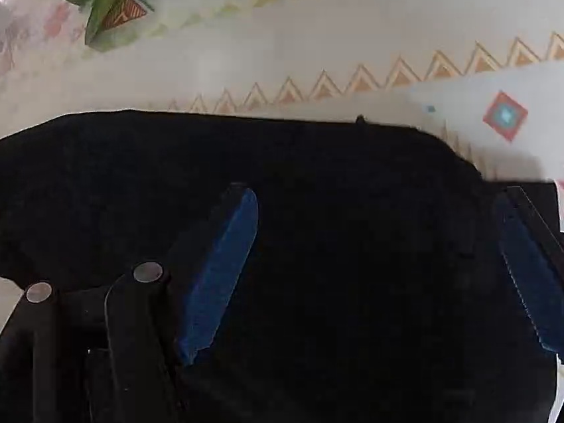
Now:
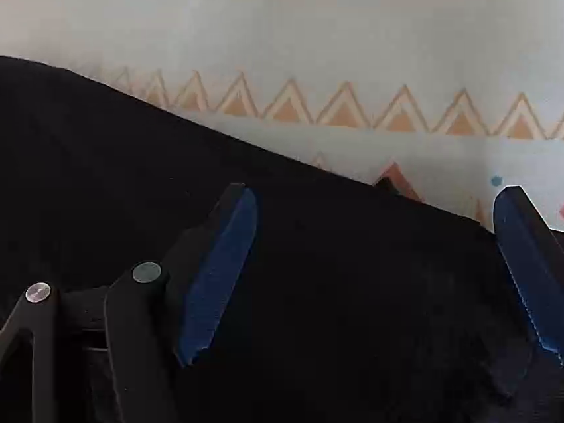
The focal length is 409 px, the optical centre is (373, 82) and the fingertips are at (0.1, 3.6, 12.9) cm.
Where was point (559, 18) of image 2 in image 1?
out of view
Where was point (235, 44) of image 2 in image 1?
[248, 66]
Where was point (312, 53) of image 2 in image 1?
[300, 59]
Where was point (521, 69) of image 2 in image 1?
[437, 35]
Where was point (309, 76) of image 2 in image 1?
[299, 73]
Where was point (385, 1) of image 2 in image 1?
[341, 17]
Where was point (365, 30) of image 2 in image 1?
[331, 38]
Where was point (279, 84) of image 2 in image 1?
[281, 82]
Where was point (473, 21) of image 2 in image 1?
[400, 15]
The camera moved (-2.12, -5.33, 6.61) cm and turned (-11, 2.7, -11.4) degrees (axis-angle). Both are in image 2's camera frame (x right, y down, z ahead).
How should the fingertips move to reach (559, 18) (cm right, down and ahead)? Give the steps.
Same point in image 1: out of view, so can't triangulate
Depth ≈ 14.1 cm
Right of the camera ≈ 7.0 cm
Down from the camera ≈ -2.4 cm
From the fingertips = (right, down, depth) - fingertips = (7.0, -2.4, 14.1) - (0.1, 3.6, 12.9) = (6.9, -6.0, 1.2) cm
If I closed now, would that point be between the fingertips? no
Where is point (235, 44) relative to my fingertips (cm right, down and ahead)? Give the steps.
Same point in image 1: (248, 66)
Lens distortion: small
Corrected for the turn = (248, 66) rotated by (11, -2.7, 11.4) degrees = (236, -43)
Disparity in y = -43 - 44 = -87 px
Pixels from centre = -43 - 82 = -125 px
Depth = (focal length × move down - pixels from centre × move ahead) / disparity = (409 × (-5.33) - (-125) × 6.61) / (-87) = (-2179.97 - (-826.25)) / (-87) = -1353.72 / (-87) = 15.6 cm
Right of the camera ≈ -5.5 cm
Down from the camera ≈ -1.5 cm
From the fingertips = (right, down, depth) - fingertips = (-5.5, -1.5, 15.6) - (0.1, 3.6, 12.9) = (-5.6, -5.1, 2.7) cm
If I closed now, would that point be between the fingertips? no
